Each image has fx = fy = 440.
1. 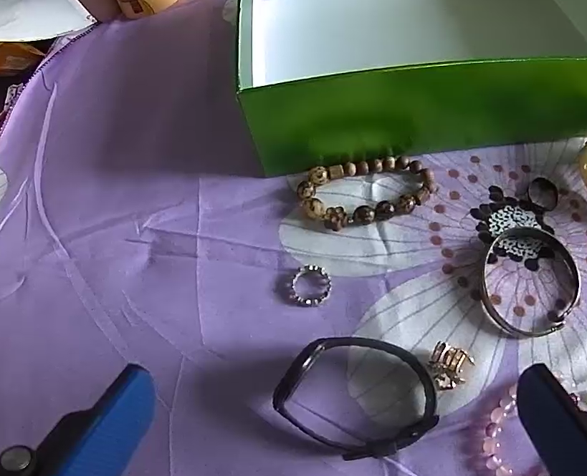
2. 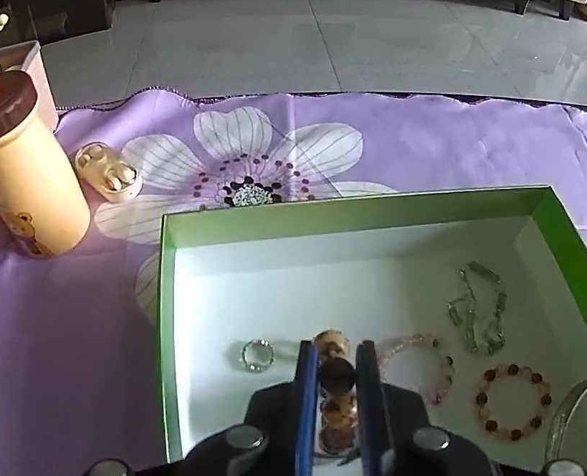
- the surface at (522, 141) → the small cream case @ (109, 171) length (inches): 16.6
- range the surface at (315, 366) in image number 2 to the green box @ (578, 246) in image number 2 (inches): 9.7
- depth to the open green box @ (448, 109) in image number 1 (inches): 8.6
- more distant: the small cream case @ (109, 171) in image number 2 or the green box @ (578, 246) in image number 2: small cream case
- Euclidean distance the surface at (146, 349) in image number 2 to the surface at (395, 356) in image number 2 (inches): 6.6
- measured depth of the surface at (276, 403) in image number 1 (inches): 7.6
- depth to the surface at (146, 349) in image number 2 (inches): 11.0
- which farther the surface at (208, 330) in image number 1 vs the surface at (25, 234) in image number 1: surface at (25, 234) in image number 1
